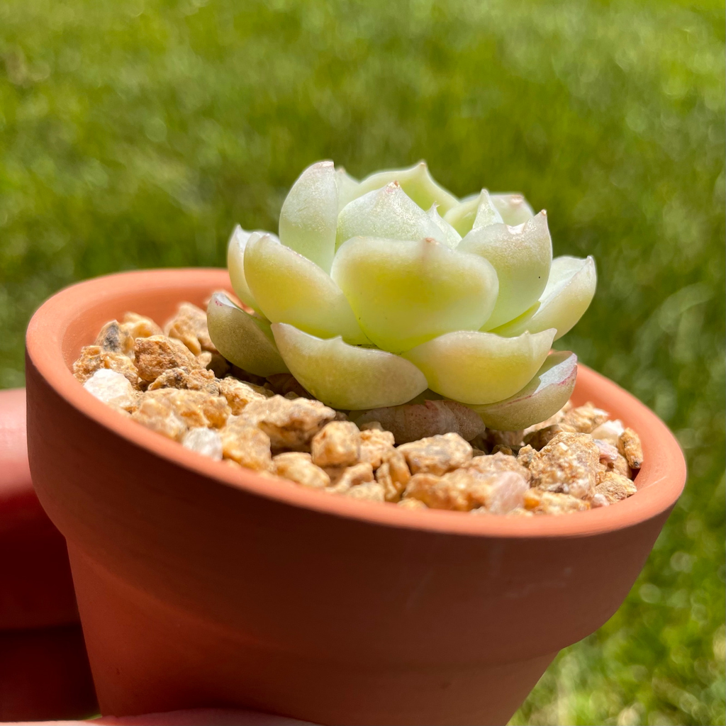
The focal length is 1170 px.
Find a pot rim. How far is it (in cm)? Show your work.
Pixel: (590, 522)
Edge pixels: (25, 339), (671, 507)
Apparent span = sqrt((671 - 25)^2 + (507 - 339)^2) = 667 px
Actual span ≈ 6.7 cm
Distance from the camera = focal length * actual span / apparent span = 1170 * 6.7 / 667 = 11.8 cm
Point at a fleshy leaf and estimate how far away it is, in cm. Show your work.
Pixel: (414, 290)
Edge pixels: (334, 279), (495, 300)
Apparent span = sqrt((495 - 334)^2 + (300 - 279)^2) = 162 px
Actual span ≈ 1.7 cm
Distance from the camera = focal length * actual span / apparent span = 1170 * 1.7 / 162 = 12.3 cm
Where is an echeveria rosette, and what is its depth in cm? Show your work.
Pixel: (405, 298)
Edge pixels: (231, 274), (576, 321)
Apparent span = sqrt((576 - 231)^2 + (321 - 274)^2) = 348 px
Actual span ≈ 3.8 cm
Distance from the camera = focal length * actual span / apparent span = 1170 * 3.8 / 348 = 12.8 cm
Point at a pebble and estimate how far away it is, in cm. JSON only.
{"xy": [112, 388], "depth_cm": 12.7}
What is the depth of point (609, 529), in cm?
11.4
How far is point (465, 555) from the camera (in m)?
0.107
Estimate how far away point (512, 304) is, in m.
0.133
